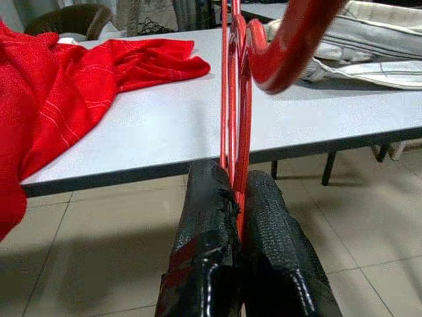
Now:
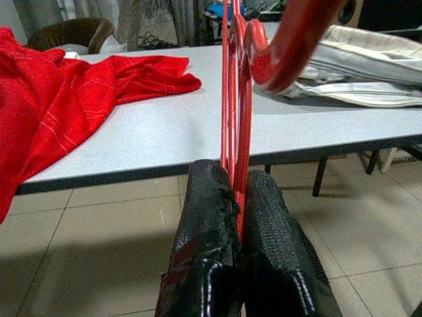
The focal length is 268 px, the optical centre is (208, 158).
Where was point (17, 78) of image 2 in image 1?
[7, 64]
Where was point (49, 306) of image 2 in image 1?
[56, 302]
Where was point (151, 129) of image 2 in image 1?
[159, 119]
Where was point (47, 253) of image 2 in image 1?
[52, 247]
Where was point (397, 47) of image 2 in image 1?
out of view
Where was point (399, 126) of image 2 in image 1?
out of view
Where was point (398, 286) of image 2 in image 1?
[414, 277]
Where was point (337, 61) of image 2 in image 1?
[364, 38]
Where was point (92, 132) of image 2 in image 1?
[95, 123]
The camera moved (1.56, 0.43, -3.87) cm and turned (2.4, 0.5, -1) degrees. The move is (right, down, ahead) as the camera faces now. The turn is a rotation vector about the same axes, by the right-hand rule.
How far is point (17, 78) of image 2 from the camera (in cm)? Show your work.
Match in image 1: (7, 64)
Lens distortion: small
Without the rotation = (7, 64) rotated by (-2.4, -0.5, 1) degrees = (8, 72)
Disparity in x = 8 − 17 = -9 px, too small to triangulate
Depth by eye ≈ 37.7 cm
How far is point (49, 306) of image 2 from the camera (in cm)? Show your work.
Match in image 1: (56, 302)
Lens distortion: small
Without the rotation = (56, 302) rotated by (-2.4, -0.5, 1) degrees = (47, 315)
Disparity in y = 315 − 306 = 9 px, too small to triangulate
Depth by eye ≈ 87.3 cm
